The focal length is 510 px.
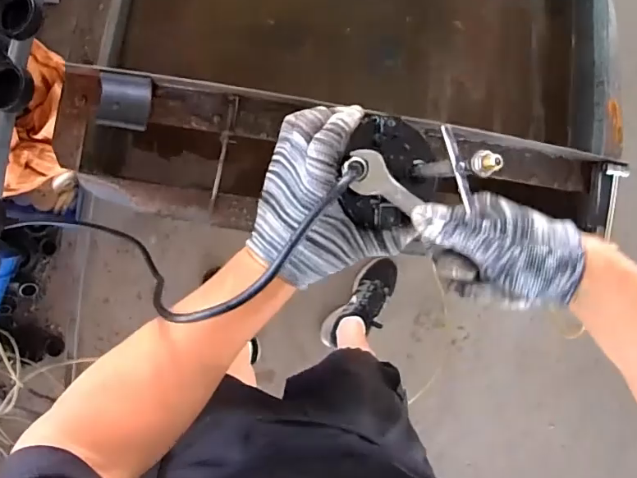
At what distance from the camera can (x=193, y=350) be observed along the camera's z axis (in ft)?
1.234

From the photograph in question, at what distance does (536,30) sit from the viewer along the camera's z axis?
738 millimetres

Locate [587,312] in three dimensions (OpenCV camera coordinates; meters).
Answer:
(0.204, 0.061, 0.343)

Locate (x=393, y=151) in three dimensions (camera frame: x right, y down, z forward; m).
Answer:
(0.059, -0.066, 0.385)

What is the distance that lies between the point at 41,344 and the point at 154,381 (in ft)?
3.723

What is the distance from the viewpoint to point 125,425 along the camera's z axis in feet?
1.091

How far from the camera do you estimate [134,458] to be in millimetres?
335

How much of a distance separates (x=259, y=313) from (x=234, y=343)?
1.25 inches

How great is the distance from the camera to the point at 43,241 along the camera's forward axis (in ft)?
4.043

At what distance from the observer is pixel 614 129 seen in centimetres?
64.7

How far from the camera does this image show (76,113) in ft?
1.698

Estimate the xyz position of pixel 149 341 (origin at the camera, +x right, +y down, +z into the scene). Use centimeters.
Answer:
(-12.7, 8.1, 36.7)

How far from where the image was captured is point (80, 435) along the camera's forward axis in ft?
1.033

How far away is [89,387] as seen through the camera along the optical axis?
33.3 cm
